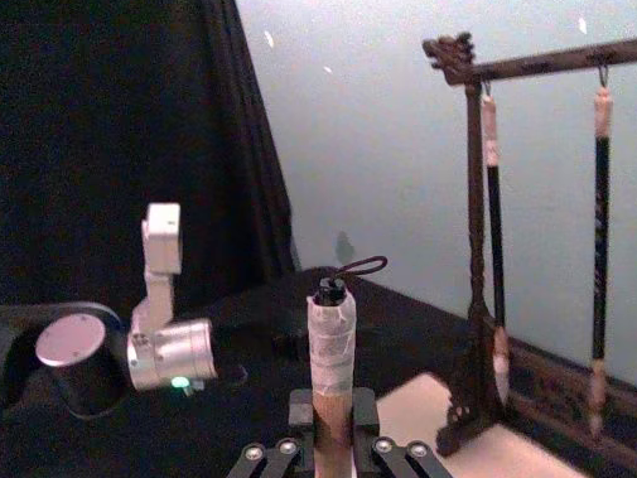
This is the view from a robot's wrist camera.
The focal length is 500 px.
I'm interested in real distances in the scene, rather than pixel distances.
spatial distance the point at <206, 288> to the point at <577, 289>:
29 inches
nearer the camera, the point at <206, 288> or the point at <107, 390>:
the point at <107, 390>
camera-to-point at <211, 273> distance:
42 inches
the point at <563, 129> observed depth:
20 inches
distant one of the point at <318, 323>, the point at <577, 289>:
the point at <577, 289>
